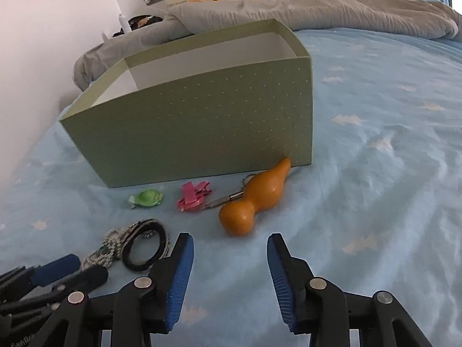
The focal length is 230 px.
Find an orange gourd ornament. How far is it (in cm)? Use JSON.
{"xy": [263, 191], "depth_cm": 17.4}
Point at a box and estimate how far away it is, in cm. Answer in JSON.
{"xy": [224, 100], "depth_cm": 16.6}
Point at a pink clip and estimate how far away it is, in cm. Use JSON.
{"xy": [192, 198], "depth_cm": 19.5}
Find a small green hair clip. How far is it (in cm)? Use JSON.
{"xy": [149, 198], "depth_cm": 21.6}
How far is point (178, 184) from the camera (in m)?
0.230
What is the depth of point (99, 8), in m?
1.198
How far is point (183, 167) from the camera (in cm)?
22.2
